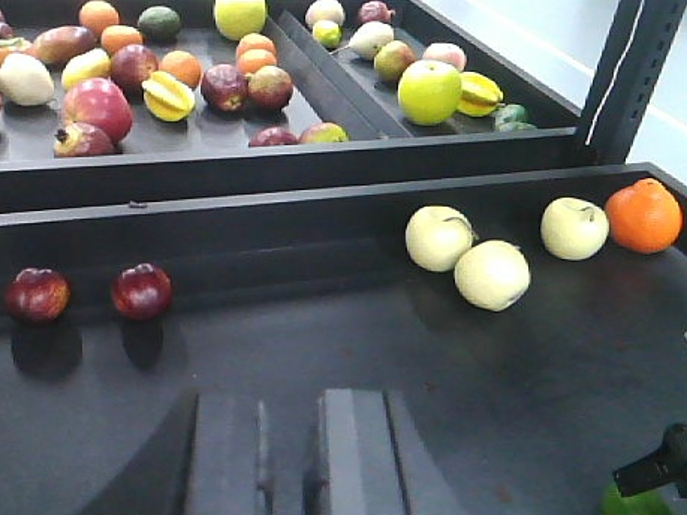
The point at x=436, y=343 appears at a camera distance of 0.82 m.
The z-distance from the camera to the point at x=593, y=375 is 0.81 m.
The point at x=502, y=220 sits 1.04 m from the camera.
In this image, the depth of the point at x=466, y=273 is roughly 0.85 m.
